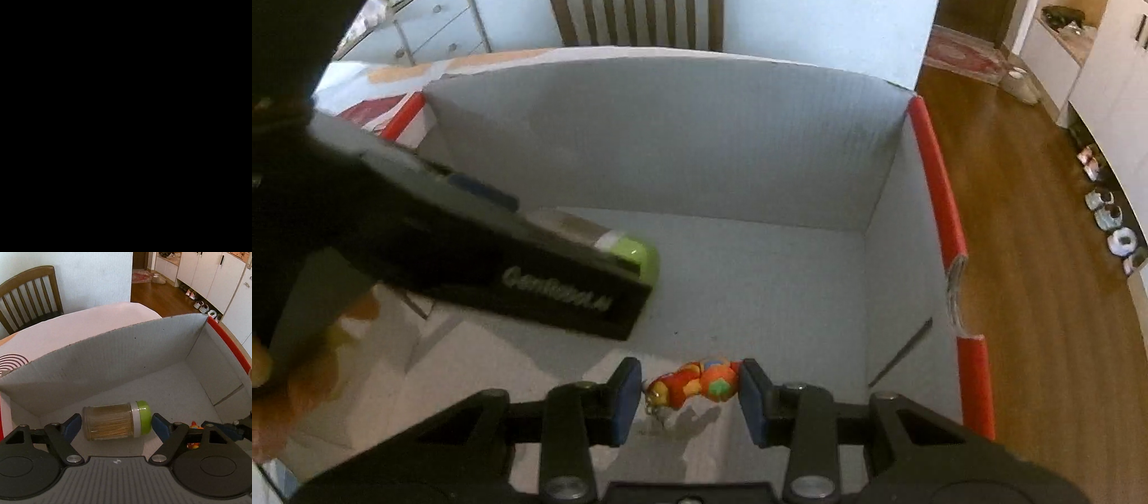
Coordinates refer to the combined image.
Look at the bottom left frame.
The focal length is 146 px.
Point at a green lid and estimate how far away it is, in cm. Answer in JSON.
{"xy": [145, 418], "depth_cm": 15.4}
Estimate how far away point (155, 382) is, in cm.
22.5
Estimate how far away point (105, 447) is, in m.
0.179
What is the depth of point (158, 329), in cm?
15.2
